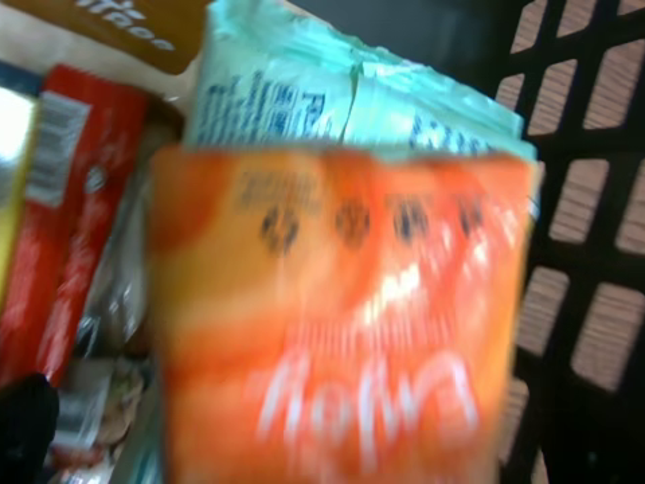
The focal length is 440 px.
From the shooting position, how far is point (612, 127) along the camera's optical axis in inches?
5.55

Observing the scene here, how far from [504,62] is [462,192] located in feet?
0.502

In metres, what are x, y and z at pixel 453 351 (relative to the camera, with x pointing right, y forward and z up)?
(0.020, 0.069, -0.017)

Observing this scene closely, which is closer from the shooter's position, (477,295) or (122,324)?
(477,295)

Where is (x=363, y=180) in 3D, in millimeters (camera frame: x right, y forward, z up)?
(6, 63, 9)

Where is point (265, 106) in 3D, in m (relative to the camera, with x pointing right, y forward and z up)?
(-0.010, 0.077, 0.024)

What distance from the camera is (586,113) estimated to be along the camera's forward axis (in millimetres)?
151

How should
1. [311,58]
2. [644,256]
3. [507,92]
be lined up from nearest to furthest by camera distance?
[311,58] → [644,256] → [507,92]

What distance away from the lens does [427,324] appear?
67 millimetres

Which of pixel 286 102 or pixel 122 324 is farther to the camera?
pixel 122 324

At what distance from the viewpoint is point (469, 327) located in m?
0.070

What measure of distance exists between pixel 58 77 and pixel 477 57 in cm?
16.8

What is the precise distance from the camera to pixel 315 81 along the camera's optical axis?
7.8cm

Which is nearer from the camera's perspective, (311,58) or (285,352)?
(285,352)

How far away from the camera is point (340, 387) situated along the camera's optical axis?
0.063m

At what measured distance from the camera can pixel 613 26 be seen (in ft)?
0.490

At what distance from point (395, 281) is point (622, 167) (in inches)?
4.22

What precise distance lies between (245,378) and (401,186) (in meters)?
0.035

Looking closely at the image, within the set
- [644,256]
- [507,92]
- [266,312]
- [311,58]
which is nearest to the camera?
[266,312]

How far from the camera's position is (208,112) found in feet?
0.256

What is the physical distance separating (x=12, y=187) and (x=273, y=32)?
102 mm

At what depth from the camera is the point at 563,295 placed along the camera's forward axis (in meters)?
0.140
